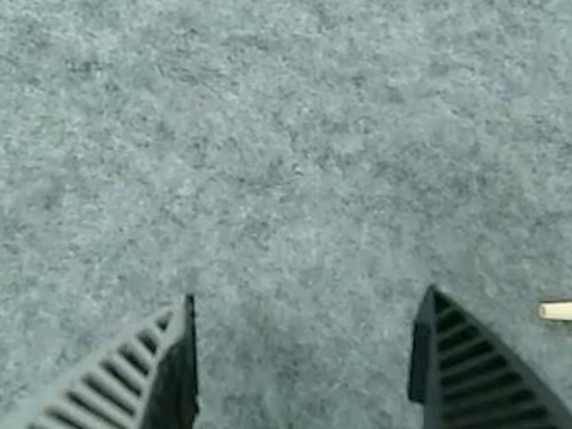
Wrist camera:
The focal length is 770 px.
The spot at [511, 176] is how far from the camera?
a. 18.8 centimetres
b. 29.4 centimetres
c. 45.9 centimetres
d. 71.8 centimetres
a
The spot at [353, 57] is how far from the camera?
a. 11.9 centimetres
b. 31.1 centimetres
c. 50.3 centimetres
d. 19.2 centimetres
d
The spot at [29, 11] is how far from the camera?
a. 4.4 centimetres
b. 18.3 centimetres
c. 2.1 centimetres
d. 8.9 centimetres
b
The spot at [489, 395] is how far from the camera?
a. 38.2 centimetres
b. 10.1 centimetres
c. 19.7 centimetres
b
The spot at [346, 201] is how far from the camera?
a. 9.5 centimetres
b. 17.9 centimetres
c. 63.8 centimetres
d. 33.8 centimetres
b
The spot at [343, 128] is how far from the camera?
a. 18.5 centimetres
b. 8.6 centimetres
a
